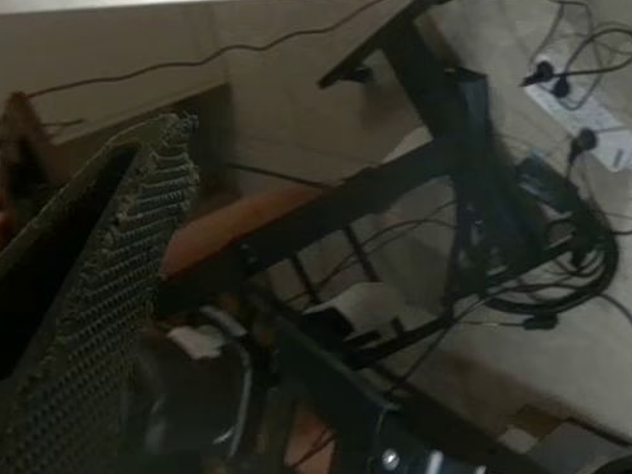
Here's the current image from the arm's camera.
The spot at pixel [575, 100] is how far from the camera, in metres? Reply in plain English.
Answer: The depth of the spot at pixel [575, 100] is 1.145 metres.
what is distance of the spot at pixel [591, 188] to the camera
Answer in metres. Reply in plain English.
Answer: The distance from the camera to the spot at pixel [591, 188] is 1.187 metres.
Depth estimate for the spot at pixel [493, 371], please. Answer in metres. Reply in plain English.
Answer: The distance from the camera to the spot at pixel [493, 371] is 1.530 metres.
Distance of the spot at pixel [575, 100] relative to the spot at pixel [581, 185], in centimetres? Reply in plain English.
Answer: From the spot at pixel [581, 185] to the spot at pixel [575, 100] it is 13.7 centimetres.
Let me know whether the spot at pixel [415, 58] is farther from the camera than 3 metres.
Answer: No.
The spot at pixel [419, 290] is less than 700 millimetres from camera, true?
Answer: No.
